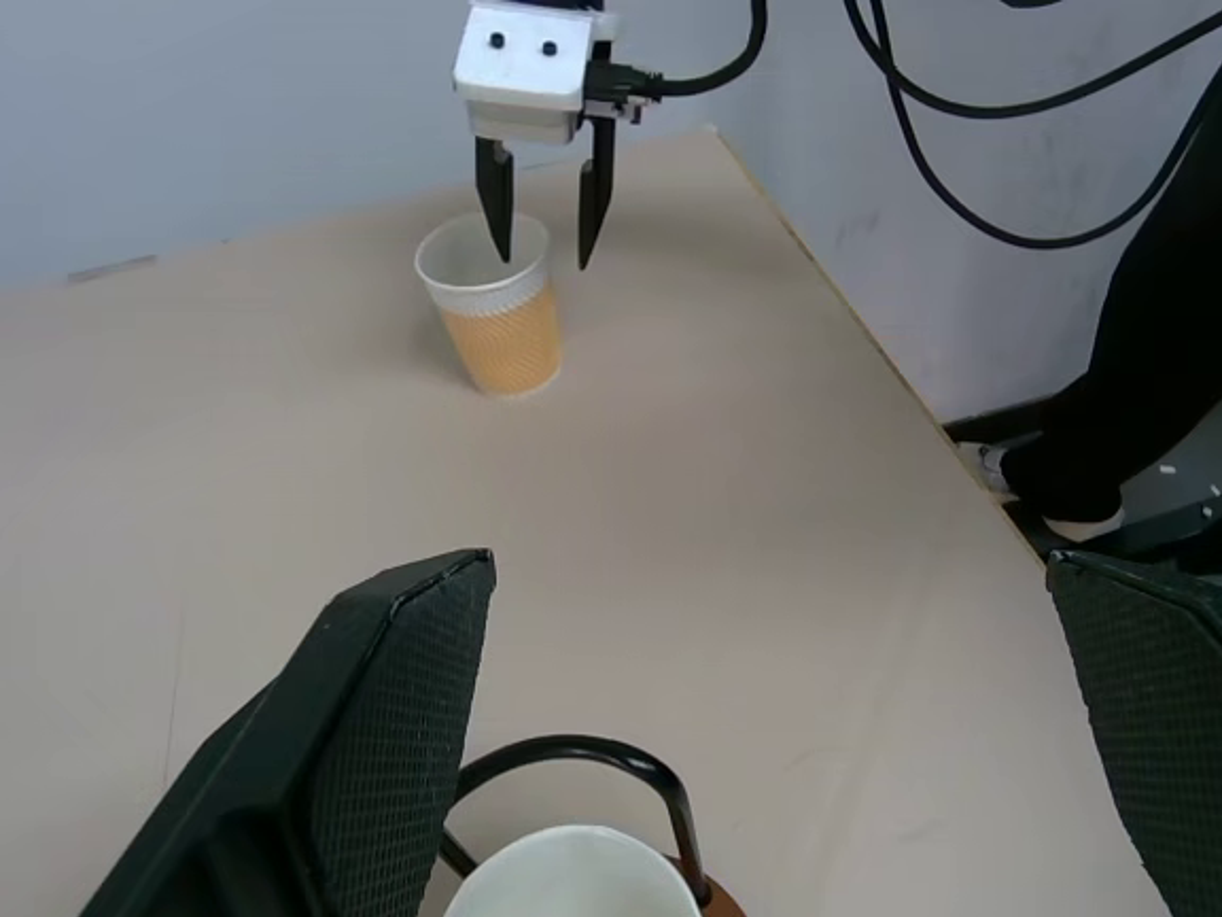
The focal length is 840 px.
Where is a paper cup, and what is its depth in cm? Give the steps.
Location: (497, 306)
Endpoints: (478, 212), (498, 394)
Size in pixels = √((498 − 478)² + (394 − 212)²) = 183 px
Physical size ≈ 9.7 cm
Distance = focal length × physical size ÷ size in pixels = 840 × 9.7 ÷ 183 = 44.5 cm
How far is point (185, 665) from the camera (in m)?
0.356
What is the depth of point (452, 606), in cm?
9.0
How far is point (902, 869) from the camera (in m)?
0.287
